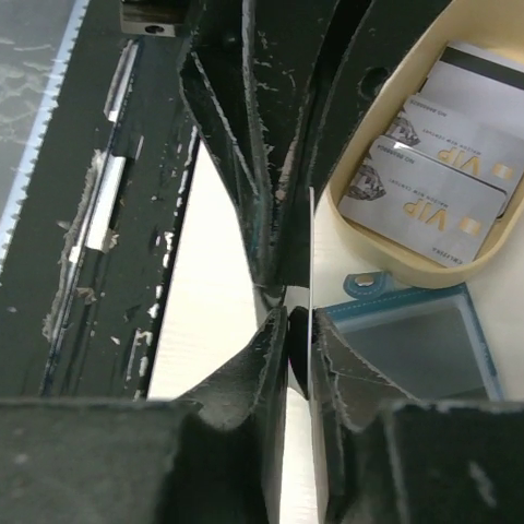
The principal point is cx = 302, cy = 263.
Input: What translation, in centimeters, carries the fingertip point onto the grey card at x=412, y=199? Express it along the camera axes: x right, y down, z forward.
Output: (6.7, -5.5, 13.3)
